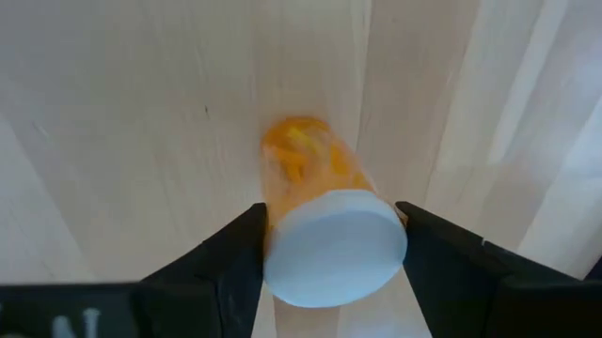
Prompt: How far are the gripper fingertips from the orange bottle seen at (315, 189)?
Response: Close to 2.3 cm.

